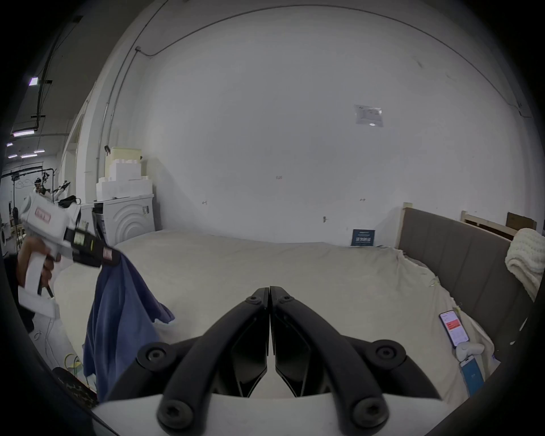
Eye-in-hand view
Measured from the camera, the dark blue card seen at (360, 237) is 107.2 cm away.
